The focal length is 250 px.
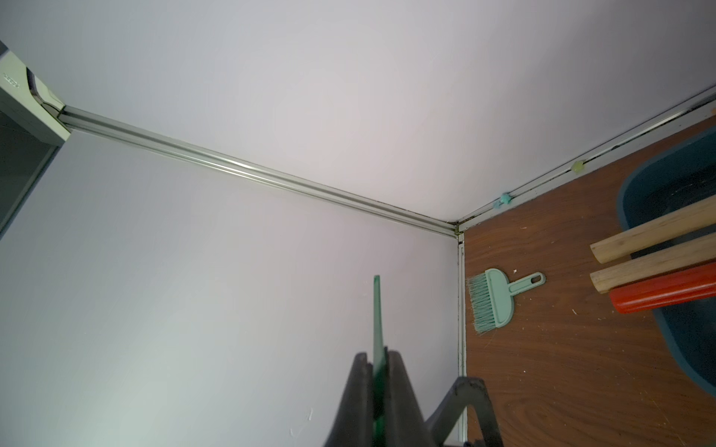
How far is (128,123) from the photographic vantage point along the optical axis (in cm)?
49.9

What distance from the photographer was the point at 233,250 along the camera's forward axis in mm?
528

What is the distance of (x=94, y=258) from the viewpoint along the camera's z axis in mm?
445

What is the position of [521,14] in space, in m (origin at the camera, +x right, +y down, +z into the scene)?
(0.166, -0.217, 0.276)

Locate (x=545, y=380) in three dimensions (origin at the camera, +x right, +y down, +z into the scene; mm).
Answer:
(299, 249, 430)

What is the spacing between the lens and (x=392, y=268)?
2.142 ft

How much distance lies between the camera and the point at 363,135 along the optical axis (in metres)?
0.47

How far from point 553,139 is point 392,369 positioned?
0.51m

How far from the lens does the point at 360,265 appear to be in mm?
624

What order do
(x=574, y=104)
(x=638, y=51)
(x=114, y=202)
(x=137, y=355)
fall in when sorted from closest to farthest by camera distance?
1. (x=638, y=51)
2. (x=574, y=104)
3. (x=137, y=355)
4. (x=114, y=202)

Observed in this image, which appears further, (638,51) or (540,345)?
(540,345)

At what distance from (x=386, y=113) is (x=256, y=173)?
13.35 inches

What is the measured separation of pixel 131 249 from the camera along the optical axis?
0.47 metres

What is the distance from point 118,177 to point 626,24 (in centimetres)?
81.2

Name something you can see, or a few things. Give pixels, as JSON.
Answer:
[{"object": "thin green strip", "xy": [376, 309]}]

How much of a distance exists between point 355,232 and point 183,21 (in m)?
0.46

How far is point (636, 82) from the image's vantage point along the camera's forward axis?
1.072 feet

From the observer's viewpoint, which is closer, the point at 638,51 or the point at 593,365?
the point at 638,51
